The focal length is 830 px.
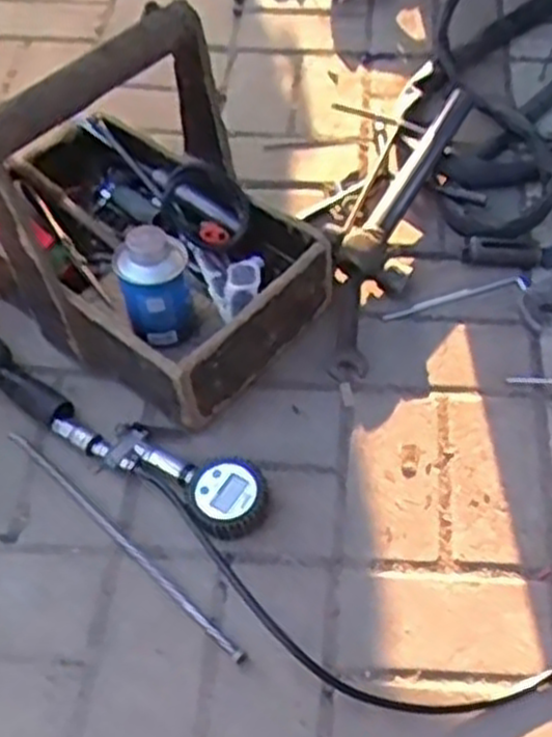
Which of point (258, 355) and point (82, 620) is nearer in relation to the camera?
point (82, 620)

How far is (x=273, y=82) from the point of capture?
1.16 metres

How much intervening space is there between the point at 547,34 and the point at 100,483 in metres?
0.85

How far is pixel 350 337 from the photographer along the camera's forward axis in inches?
34.31

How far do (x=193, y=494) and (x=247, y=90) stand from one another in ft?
2.10

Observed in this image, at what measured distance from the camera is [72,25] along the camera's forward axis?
4.064 feet

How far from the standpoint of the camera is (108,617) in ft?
2.34

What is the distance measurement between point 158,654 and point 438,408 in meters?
0.35

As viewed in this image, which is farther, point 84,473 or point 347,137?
point 347,137

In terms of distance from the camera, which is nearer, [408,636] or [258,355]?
[408,636]

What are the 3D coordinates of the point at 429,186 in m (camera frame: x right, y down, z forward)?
(0.182, -0.215, 0.986)

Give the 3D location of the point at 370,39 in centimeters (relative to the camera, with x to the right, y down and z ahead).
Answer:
(13.5, -45.9, 118.9)

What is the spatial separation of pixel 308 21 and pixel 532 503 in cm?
78.8

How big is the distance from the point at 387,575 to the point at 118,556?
24.1 centimetres

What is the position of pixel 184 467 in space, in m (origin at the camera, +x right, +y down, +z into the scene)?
(-0.085, 0.093, 0.778)

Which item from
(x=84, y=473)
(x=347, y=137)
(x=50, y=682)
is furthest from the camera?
(x=347, y=137)

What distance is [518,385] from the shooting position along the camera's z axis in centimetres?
82.2

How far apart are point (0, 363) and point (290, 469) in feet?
1.01

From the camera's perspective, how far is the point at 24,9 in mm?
1268

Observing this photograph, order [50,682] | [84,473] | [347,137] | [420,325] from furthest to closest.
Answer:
[347,137] > [420,325] > [84,473] > [50,682]

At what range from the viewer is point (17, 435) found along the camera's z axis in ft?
2.70

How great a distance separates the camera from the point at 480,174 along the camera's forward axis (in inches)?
37.80

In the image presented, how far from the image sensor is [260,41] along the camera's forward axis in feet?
3.95
